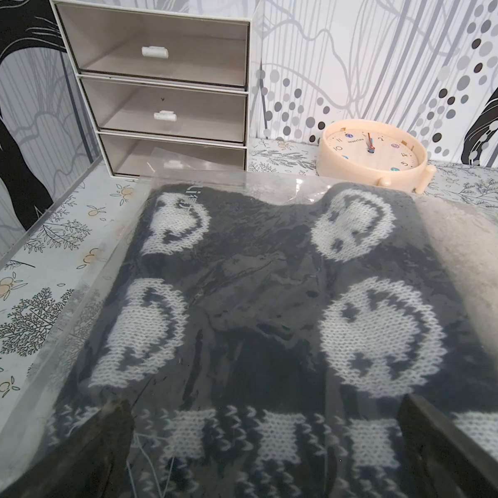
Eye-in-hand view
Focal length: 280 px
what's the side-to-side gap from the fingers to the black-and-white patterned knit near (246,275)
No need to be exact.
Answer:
1 centimetre to the left
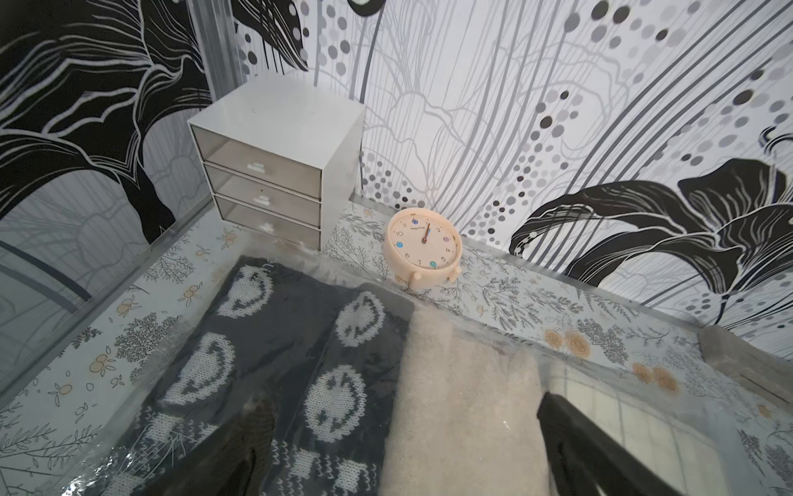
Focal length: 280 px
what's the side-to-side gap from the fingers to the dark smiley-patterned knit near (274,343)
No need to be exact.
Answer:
15 centimetres to the left
